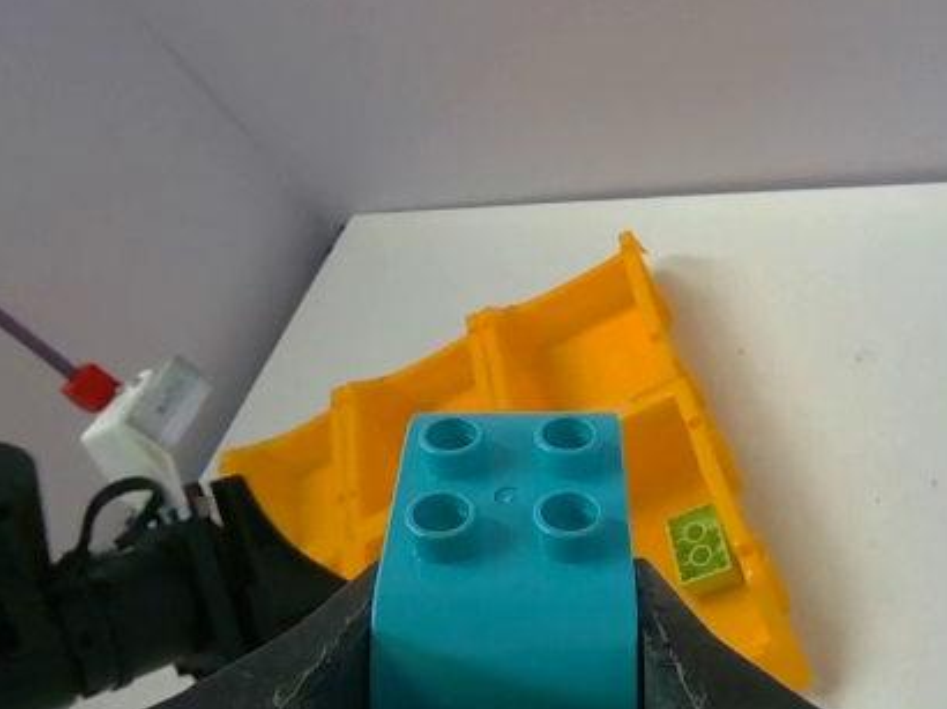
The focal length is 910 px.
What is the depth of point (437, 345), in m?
0.774
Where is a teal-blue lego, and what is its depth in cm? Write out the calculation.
Position in the image: (502, 606)
Edges: (375, 606), (636, 606)
Size in pixels = 636 - 375 = 261 px
Real size ≈ 3.3 cm
Depth = focal length × real size / size in pixels = 910 × 3.3 / 261 = 11.5 cm
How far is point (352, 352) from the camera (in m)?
0.829
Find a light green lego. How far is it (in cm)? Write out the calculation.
Position in the image: (707, 566)
Edges: (687, 510), (714, 589)
Size in pixels = √((714 - 687)² + (589 - 510)²) = 83 px
Real size ≈ 5.2 cm
Depth = focal length × real size / size in pixels = 910 × 5.2 / 83 = 57.0 cm
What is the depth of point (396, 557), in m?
0.113
